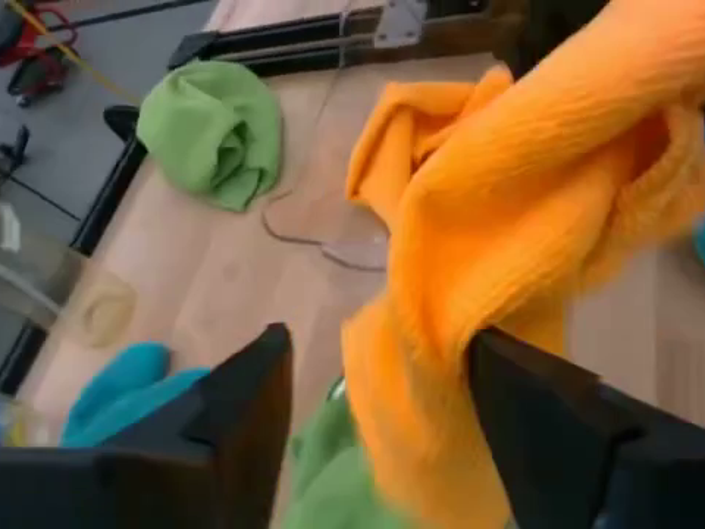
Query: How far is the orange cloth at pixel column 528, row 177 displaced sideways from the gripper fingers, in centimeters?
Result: 3 centimeters to the right
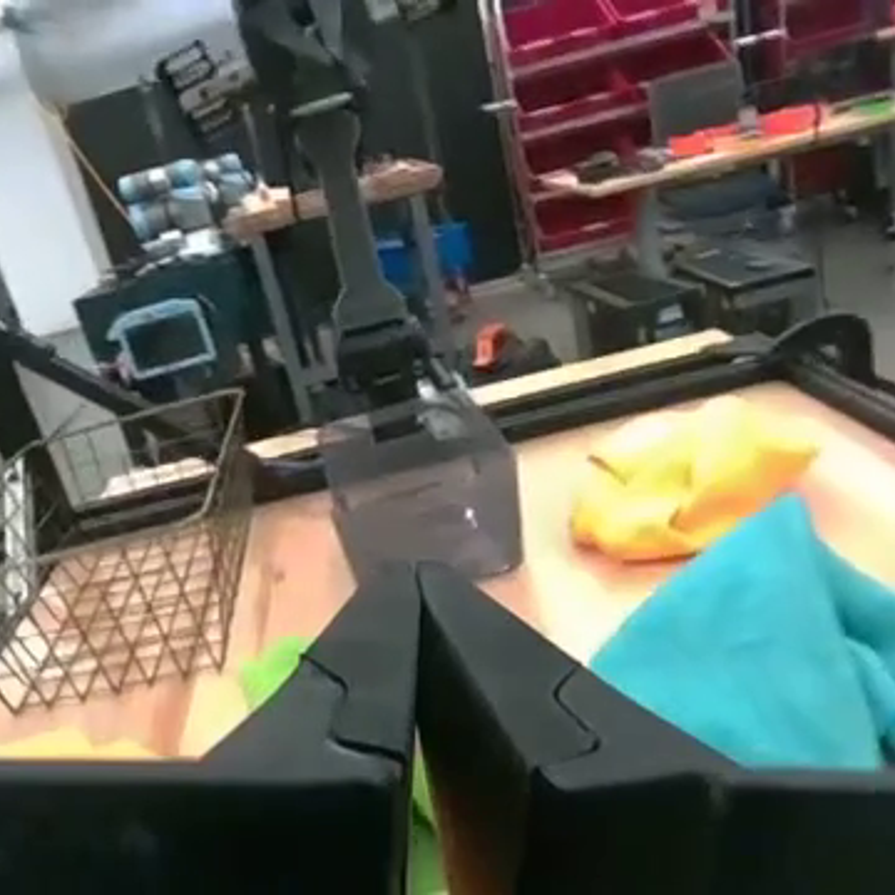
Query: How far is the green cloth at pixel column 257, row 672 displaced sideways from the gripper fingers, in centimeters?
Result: 5 centimeters to the left
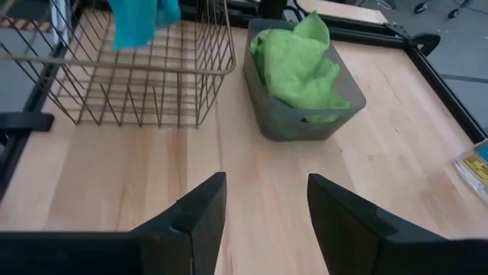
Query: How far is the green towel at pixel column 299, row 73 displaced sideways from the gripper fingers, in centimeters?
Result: 6 centimeters to the right
